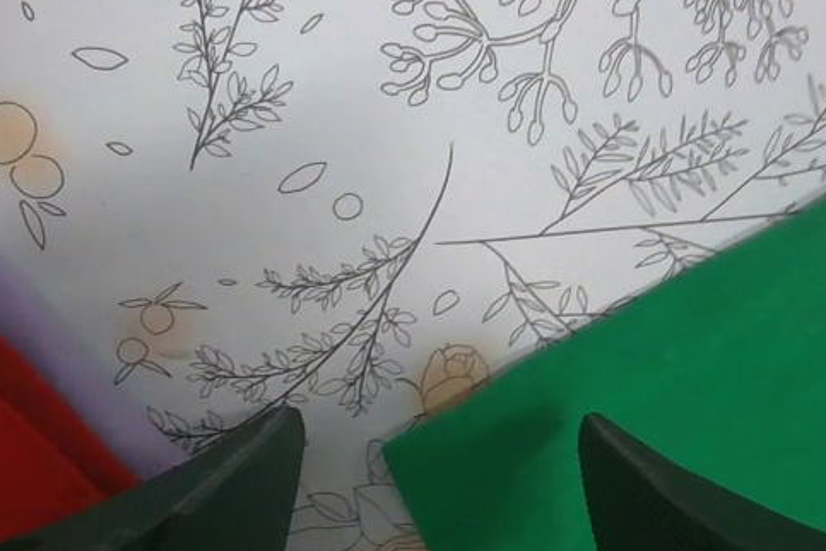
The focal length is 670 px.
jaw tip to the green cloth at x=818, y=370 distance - 4.0 inches
